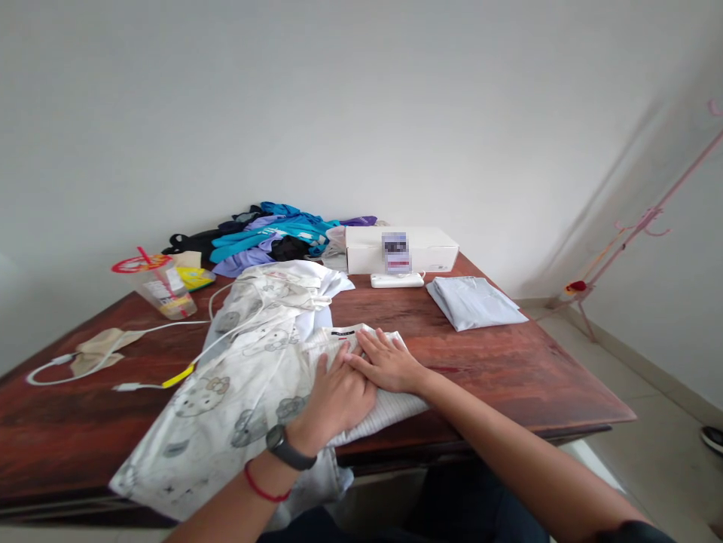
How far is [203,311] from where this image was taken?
604mm

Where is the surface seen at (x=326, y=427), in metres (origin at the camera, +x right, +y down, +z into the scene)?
(-0.042, 0.255, 0.300)

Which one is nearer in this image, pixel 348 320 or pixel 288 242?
pixel 348 320

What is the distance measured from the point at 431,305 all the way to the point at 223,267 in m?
0.633

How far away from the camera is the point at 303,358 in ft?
1.425

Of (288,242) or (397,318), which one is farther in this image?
(288,242)

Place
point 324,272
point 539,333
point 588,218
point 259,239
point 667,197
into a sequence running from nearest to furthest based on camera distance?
point 539,333 → point 324,272 → point 259,239 → point 667,197 → point 588,218

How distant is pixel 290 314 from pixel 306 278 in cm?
14.9

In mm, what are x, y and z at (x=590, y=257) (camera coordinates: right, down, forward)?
(1410, -116, 1285)

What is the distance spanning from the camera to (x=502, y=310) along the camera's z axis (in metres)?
0.514

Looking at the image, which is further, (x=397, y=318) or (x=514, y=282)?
(x=514, y=282)

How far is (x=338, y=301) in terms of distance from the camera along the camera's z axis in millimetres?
617

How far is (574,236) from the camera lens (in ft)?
3.934

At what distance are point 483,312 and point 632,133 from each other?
123.9 cm

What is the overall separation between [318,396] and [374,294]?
345mm

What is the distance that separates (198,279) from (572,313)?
1930 mm

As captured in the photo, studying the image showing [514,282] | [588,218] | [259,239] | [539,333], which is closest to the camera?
[539,333]

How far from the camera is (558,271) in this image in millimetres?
1379

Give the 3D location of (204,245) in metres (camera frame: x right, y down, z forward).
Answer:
(-0.491, -0.108, 0.793)

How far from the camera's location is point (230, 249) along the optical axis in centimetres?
75.0

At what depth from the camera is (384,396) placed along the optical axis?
34.9cm

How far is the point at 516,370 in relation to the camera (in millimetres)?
409

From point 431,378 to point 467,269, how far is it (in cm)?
55.3
